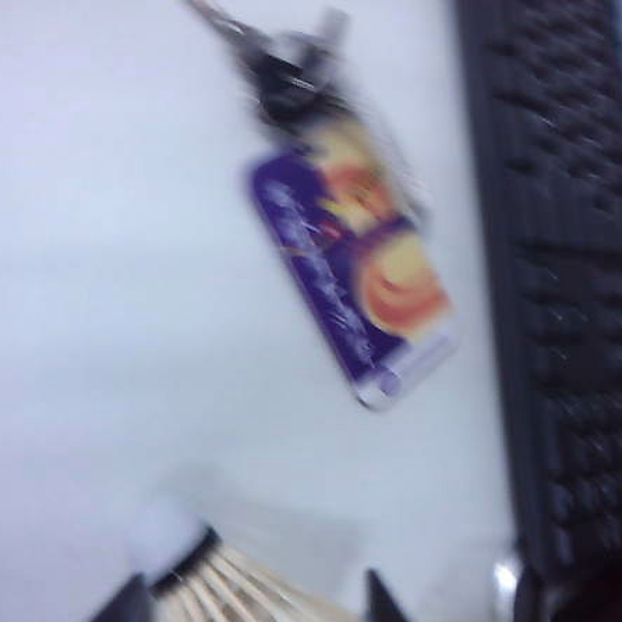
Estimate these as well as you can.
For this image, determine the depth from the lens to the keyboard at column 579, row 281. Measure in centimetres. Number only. 31.5
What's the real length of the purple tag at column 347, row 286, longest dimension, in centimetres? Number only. 10.7
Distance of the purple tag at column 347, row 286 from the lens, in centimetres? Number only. 26.4
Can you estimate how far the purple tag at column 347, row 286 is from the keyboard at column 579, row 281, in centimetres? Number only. 12.7
